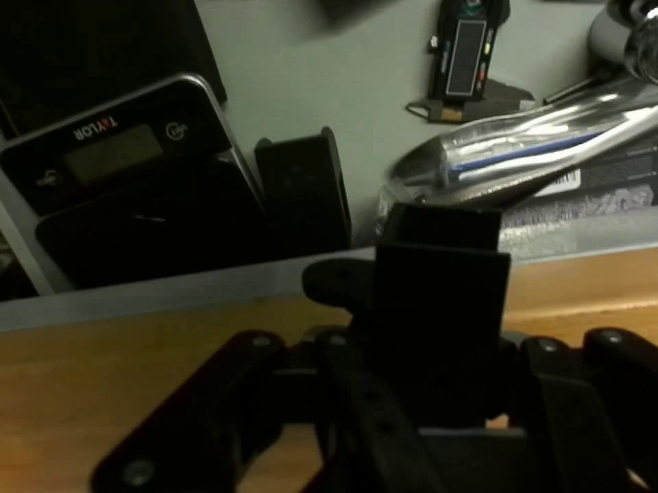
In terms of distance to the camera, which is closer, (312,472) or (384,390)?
(384,390)

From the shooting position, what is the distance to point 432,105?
310 mm

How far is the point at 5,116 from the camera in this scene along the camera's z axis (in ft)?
1.020

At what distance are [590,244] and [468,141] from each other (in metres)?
0.095

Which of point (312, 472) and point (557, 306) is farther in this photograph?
point (312, 472)

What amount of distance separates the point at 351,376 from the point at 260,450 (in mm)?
35

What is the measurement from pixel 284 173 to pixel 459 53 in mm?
120

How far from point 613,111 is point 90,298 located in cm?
33.0

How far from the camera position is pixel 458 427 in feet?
0.443

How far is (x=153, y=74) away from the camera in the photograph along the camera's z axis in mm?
292

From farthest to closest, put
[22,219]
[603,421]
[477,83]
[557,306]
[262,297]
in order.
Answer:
[22,219], [477,83], [262,297], [557,306], [603,421]

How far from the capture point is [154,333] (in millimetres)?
256

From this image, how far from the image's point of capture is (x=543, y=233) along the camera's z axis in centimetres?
26.6

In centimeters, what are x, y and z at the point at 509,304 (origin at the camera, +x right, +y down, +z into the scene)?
(7.8, 2.5, 22.4)

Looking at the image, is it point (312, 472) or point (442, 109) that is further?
point (442, 109)

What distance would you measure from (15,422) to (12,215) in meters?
0.133

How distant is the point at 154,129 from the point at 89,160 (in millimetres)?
50

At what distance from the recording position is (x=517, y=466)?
0.293 ft

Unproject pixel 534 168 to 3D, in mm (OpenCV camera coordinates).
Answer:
(119, -45, 301)

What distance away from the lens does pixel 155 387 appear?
0.819ft

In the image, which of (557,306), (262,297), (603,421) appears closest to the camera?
(603,421)

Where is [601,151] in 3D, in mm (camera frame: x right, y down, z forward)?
(156, -55, 300)

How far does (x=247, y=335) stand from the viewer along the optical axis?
126mm
